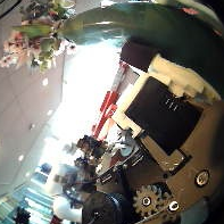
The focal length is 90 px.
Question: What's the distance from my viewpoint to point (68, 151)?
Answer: about 0.416 m

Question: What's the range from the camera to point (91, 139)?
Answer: about 0.377 m

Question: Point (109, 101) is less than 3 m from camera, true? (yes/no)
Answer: no

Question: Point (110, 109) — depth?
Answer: about 2.762 m

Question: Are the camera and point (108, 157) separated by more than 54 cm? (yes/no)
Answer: no

